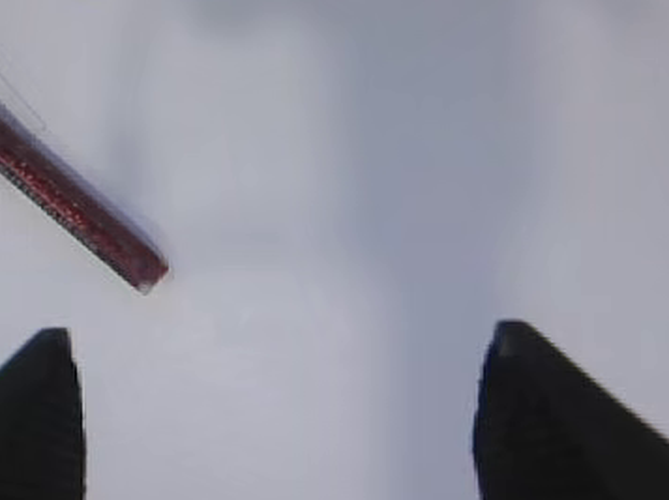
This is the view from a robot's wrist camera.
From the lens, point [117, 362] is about 34.0 centimetres away.
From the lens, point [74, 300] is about 33.5 centimetres away.
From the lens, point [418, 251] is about 33.8 centimetres away.
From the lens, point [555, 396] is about 10.0 centimetres away.
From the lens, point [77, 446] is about 11.6 centimetres away.
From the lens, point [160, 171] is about 32.8 centimetres away.
